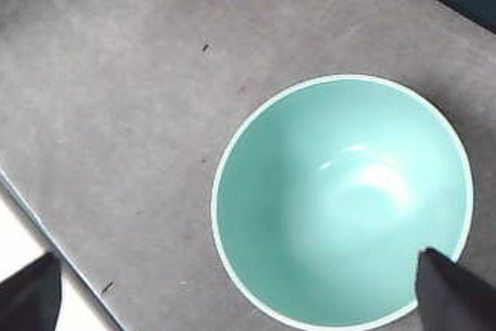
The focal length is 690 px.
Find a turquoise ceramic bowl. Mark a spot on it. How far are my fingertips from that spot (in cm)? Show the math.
Where the fingertips would meet: at (243, 272), depth ≈ 12.3 cm
Turquoise ceramic bowl: at (342, 179), depth ≈ 36.3 cm
Forward = object depth − fingertip depth = 36.3 − 12.3 = 24.0 cm
Right of the fingertips ≈ 5.4 cm
Down from the fingertips ≈ 0.8 cm
Distance = √(forward² + right² + down²) = √(24.0² + 5.4² + 0.8²) = 24.6 cm
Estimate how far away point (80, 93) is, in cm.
46.7
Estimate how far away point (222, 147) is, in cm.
40.9
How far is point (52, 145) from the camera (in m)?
0.459
